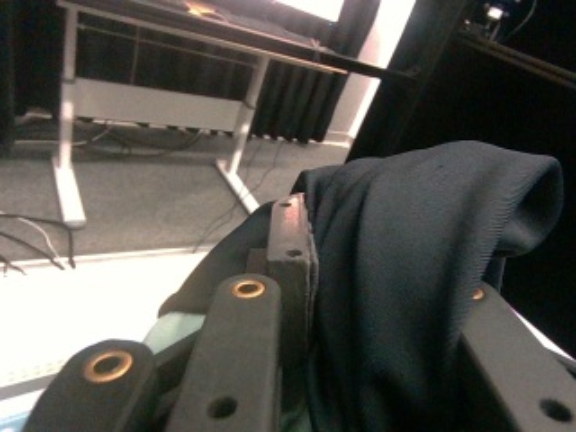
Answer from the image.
Going by depth from the camera, is the spot at pixel x=341, y=153 the nearer one relative to the spot at pixel x=339, y=69?
=> no
How far away does the spot at pixel x=189, y=189 sit from the point where this was shot, in metres?
=> 1.76 metres
Does the spot at pixel x=13, y=87 appear closer to the camera than the spot at pixel x=330, y=89 in this picture?
=> yes
is the spot at pixel x=263, y=90 closer than 4 metres to the camera
=> yes
Give me the range from the camera to the spot at pixel x=402, y=404. Measure in metres.
=> 0.07 metres
